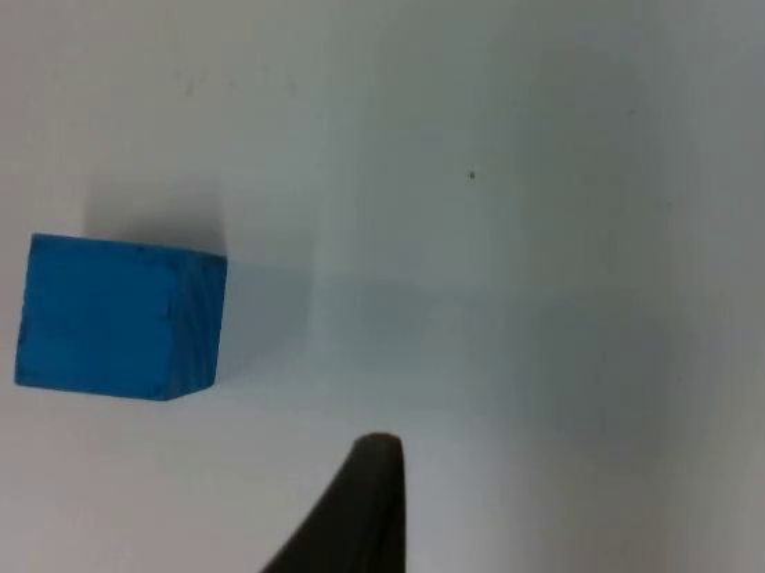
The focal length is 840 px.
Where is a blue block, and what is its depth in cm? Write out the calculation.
Location: (121, 317)
Edges: (112, 395), (129, 244)
Size in pixels = √((129 − 112)² + (395 − 244)²) = 152 px
Physical size ≈ 4.8 cm
Depth = focal length × physical size / size in pixels = 840 × 4.8 / 152 = 26.5 cm
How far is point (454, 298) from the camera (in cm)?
31.2
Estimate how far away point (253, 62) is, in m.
0.322
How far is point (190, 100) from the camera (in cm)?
32.2
